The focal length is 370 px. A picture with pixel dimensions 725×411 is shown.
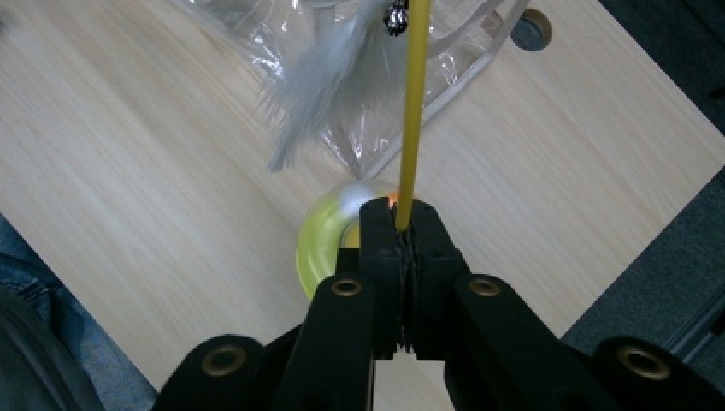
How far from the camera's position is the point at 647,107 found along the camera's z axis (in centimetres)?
39.9

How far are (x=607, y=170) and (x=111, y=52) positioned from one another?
0.516 meters

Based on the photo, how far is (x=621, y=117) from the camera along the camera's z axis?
39.5 cm

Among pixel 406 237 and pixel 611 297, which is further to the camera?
pixel 611 297

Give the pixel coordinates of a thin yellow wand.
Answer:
(412, 103)

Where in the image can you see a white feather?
[320,72]

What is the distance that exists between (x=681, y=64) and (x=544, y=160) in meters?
1.137

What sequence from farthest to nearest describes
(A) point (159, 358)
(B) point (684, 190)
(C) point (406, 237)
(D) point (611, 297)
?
(D) point (611, 297)
(B) point (684, 190)
(A) point (159, 358)
(C) point (406, 237)

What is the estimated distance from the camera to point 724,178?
1.090 m

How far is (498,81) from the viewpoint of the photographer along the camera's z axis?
38.8cm

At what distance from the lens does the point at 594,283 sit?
375 mm

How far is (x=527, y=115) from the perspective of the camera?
38.7cm

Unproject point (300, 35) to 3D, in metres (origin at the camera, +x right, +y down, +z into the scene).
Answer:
(-0.063, -0.172, 0.376)

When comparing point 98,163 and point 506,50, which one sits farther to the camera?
point 506,50

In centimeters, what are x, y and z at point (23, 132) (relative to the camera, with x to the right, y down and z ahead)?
(-31.8, -6.8, 34.7)

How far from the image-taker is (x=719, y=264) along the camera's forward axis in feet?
3.492

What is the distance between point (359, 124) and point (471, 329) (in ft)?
1.058

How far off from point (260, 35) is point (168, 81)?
3.99 inches

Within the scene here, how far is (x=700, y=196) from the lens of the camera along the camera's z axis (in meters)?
1.081
